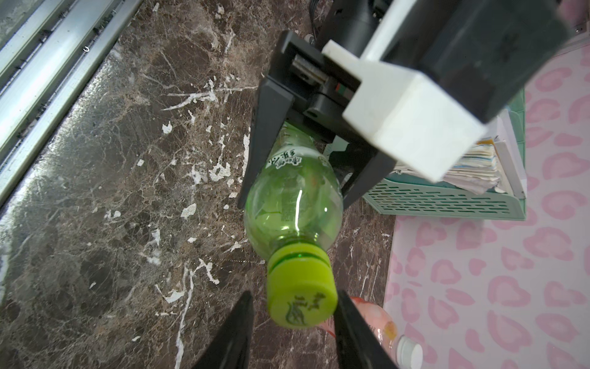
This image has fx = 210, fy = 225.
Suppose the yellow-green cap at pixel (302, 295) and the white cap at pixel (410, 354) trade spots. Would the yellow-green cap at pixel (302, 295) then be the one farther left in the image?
no
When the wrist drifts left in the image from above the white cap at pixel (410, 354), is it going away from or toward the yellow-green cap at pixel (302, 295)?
toward
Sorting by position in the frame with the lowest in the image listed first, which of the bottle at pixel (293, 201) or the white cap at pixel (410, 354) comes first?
the white cap
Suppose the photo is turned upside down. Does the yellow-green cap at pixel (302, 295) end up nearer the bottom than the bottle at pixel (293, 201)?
no
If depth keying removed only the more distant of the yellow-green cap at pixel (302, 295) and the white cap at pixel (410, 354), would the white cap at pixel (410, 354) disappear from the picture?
yes
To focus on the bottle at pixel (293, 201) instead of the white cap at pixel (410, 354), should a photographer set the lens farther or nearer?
nearer
